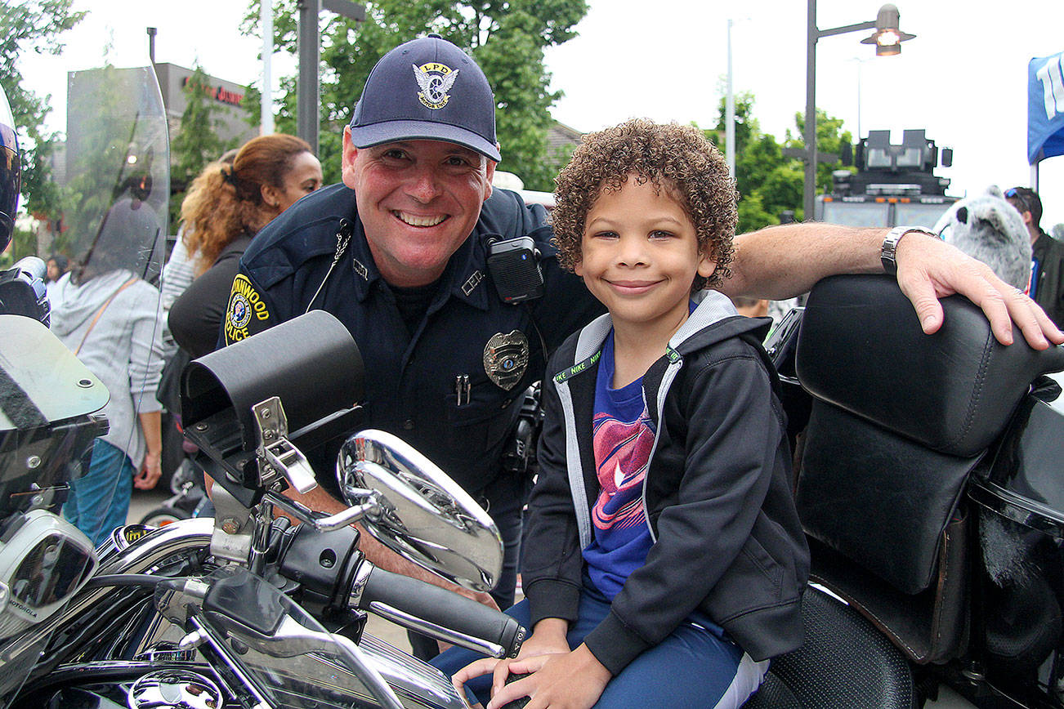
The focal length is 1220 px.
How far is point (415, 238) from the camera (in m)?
1.545
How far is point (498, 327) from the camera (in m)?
1.630
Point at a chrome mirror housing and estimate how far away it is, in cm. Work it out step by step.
Location: (419, 510)
Opposite edges: (345, 443), (498, 578)
Apparent size = sqrt((498 - 345)**2 + (578 - 443)**2) = 204 px
Physical size ~ 16.4 cm
Depth = focal length * physical size / apparent size = 1220 * 16.4 / 204 = 98.1 cm
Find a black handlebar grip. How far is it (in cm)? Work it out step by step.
Location: (441, 609)
Opposite edges: (367, 581), (522, 639)
Apparent size = sqrt((522 - 367)**2 + (639 - 581)**2) = 165 px
Physical size ~ 13.7 cm
Depth = focal length * physical size / apparent size = 1220 * 13.7 / 165 = 101.3 cm
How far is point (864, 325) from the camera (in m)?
1.397
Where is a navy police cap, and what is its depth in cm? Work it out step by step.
Location: (426, 99)
Opposite edges: (362, 95), (494, 102)
Apparent size = sqrt((494 - 362)**2 + (102 - 95)**2) = 132 px
Physical size ~ 16.0 cm
Depth = focal length * physical size / apparent size = 1220 * 16.0 / 132 = 147.9 cm
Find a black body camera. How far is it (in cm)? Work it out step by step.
Location: (514, 268)
Opposite edges: (496, 234), (528, 300)
Apparent size = sqrt((528 - 496)**2 + (300 - 234)**2) = 73 px
Physical size ~ 9.6 cm
Depth = focal length * physical size / apparent size = 1220 * 9.6 / 73 = 160.4 cm
